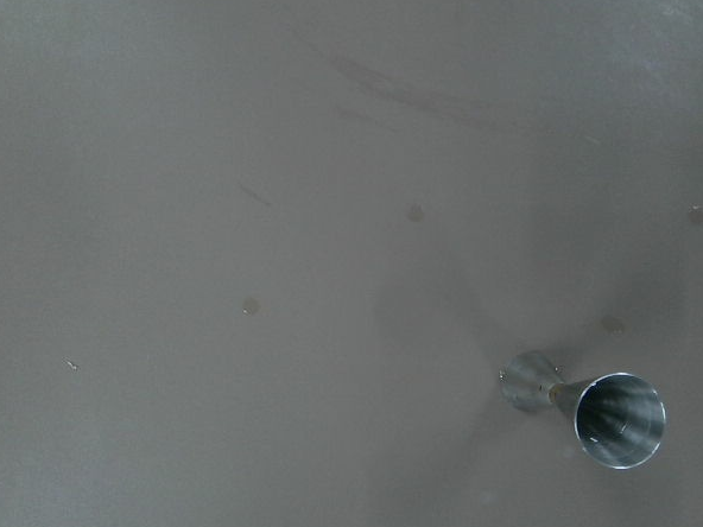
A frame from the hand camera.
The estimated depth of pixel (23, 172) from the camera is 15.0 inches.
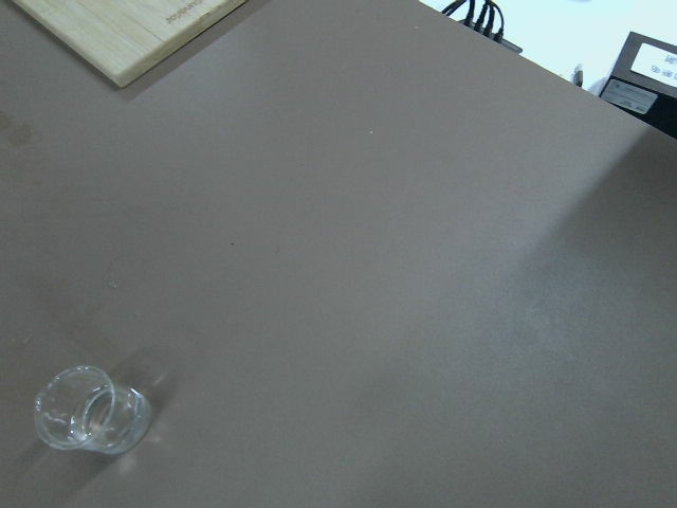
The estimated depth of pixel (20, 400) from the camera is 14.3 inches.
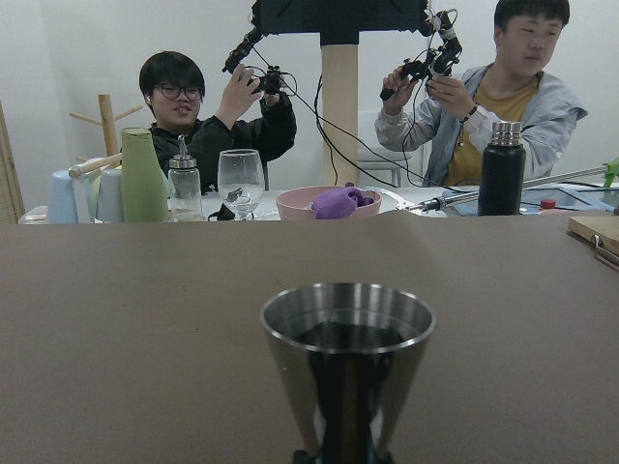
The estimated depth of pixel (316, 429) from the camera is 7.3 inches.
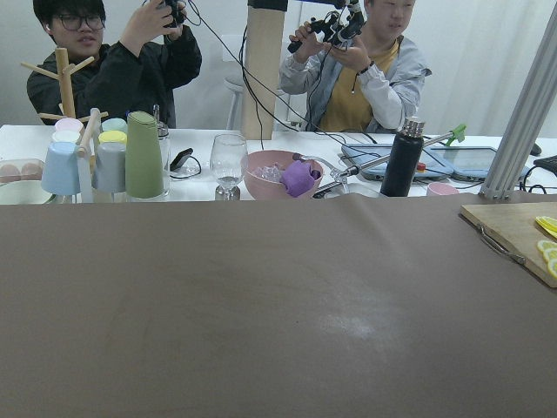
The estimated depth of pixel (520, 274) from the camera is 26.1 inches.
